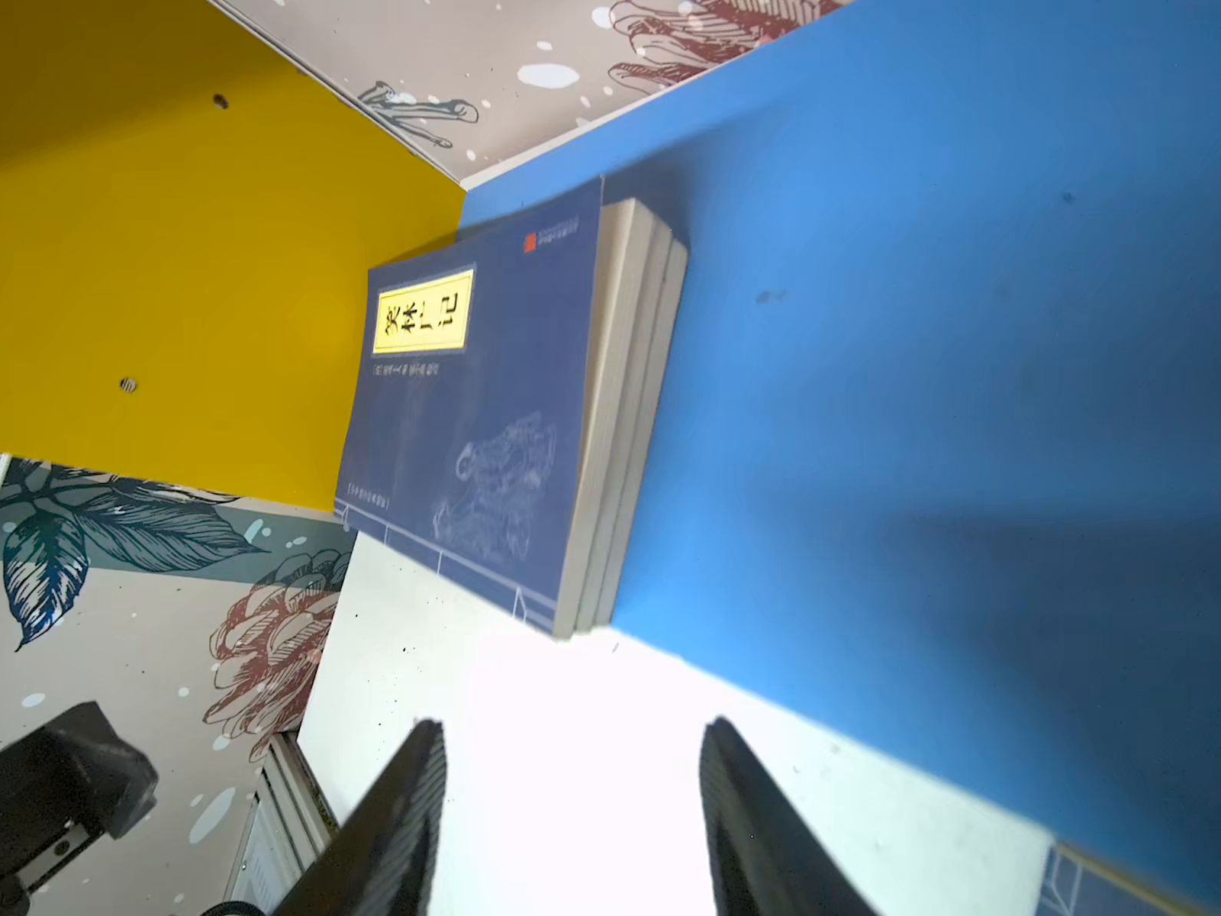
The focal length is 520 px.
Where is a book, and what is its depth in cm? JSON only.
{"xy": [517, 335], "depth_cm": 18.7}
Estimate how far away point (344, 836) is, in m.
0.067
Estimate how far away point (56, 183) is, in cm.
20.3
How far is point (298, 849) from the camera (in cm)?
56.5
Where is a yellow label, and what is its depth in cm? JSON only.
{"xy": [420, 313], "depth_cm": 24.4}
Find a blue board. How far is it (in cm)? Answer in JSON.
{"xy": [969, 536], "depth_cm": 11.3}
